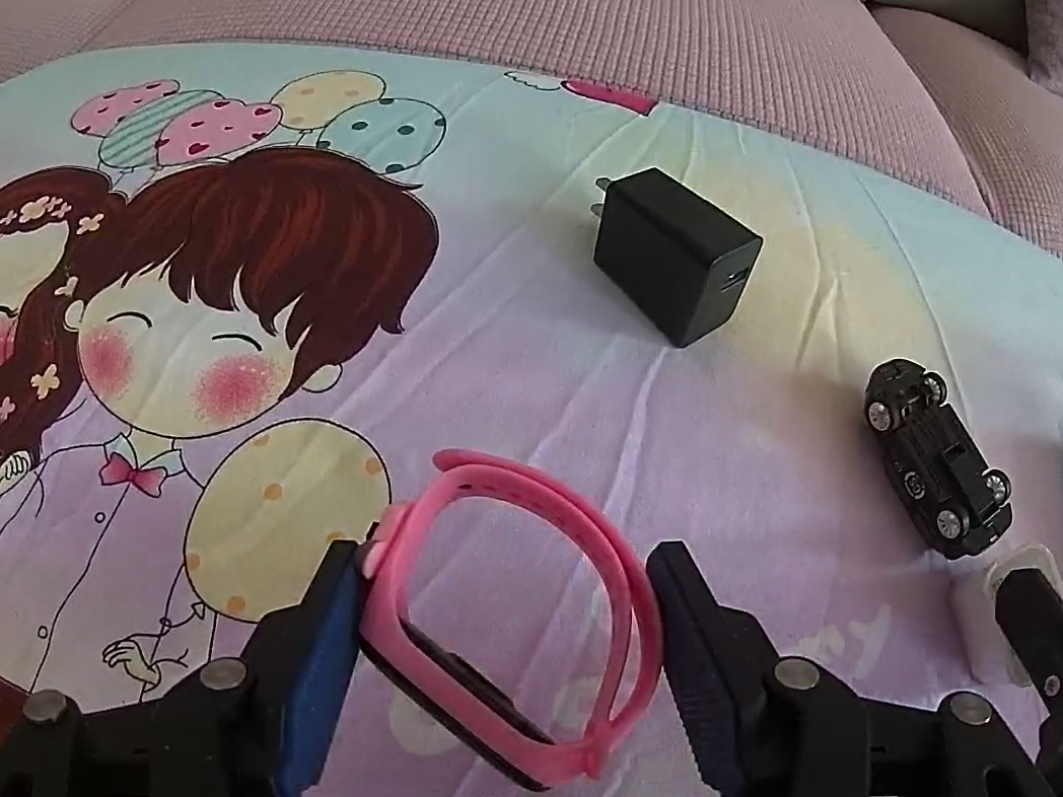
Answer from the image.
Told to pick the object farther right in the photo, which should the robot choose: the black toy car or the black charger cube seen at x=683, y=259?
The black toy car.
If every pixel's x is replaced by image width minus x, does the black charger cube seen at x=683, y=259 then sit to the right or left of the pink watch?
Left.
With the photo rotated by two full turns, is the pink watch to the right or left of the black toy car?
Left.
